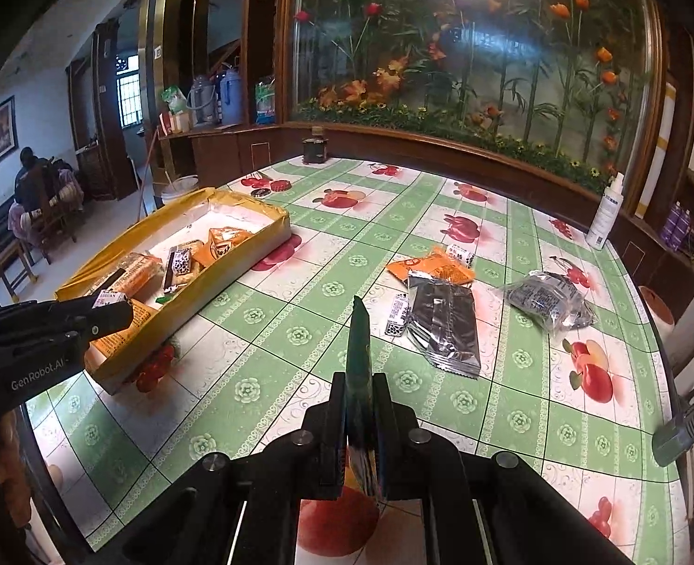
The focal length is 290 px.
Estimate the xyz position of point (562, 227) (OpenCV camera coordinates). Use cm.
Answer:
(45.4, -12.8, 47.9)

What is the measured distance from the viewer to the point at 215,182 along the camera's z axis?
156.9 cm

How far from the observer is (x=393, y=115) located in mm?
1174

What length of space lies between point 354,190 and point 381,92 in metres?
0.94

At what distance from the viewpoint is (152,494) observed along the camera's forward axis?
12.3cm

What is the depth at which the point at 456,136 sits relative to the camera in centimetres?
110.5

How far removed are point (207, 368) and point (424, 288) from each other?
0.20 m

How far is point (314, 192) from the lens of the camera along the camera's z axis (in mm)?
495

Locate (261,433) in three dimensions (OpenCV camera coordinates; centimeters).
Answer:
(-6.0, 10.4, 17.4)

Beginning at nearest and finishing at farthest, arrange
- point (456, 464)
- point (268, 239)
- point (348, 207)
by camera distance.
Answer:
point (456, 464) → point (268, 239) → point (348, 207)

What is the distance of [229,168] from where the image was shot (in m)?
1.46

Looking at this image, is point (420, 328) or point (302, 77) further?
point (302, 77)

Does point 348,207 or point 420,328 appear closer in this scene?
point 420,328

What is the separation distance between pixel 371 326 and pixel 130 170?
4.00 m

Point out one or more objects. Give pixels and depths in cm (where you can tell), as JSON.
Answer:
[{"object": "dark jar", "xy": [314, 148], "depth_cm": 62.9}, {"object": "round table", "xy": [273, 373], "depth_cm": 21.3}, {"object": "silver packet", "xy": [444, 321], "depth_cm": 23.2}, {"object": "orange packet", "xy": [430, 268], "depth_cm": 29.3}, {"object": "dark green packet", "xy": [358, 340], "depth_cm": 11.7}, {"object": "white spray bottle", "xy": [605, 213]}]

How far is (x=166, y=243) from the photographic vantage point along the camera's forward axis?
0.36m

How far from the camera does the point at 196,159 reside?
1.52m

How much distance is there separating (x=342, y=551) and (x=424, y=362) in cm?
16.0
